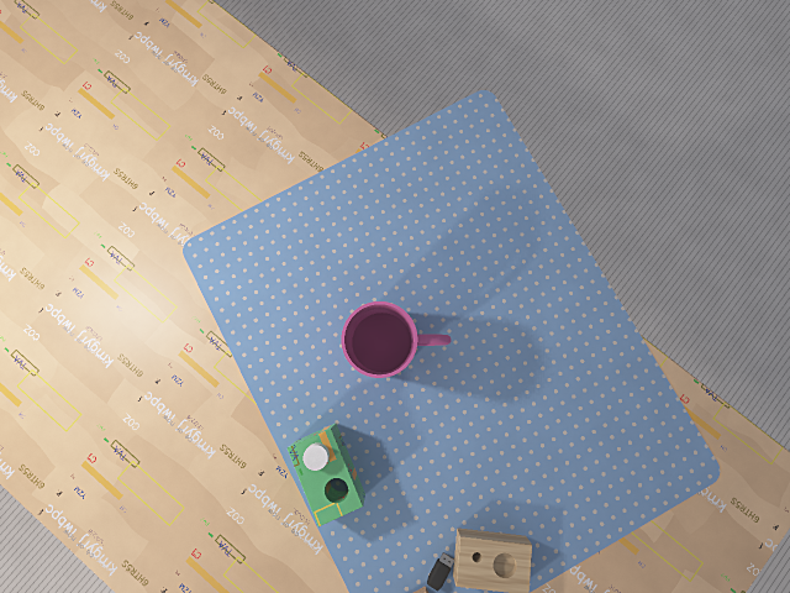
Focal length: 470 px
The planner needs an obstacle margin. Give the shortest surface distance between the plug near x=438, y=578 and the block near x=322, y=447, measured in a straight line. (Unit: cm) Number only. 10.1
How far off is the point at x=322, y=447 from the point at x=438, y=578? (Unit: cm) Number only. 18.9
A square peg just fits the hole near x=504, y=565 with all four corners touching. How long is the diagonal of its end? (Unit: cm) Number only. 2.4
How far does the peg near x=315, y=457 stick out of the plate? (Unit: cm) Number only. 1.3
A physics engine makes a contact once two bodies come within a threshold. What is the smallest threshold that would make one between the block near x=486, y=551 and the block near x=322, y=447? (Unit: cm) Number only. 10.5
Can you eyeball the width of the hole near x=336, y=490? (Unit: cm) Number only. 2.4
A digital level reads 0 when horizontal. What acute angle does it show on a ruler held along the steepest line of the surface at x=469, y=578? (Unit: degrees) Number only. 0
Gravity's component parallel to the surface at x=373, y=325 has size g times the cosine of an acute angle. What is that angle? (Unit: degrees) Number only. 90
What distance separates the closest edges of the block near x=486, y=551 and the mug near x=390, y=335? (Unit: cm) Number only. 18.0
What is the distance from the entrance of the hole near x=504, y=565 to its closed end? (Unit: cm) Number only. 0.8
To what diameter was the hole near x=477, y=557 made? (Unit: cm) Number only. 1.0
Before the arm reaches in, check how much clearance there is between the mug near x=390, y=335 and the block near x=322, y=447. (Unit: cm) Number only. 6.6
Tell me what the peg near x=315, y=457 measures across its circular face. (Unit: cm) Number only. 2.4
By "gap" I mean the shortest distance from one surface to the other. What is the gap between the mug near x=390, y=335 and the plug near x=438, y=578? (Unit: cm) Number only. 19.6
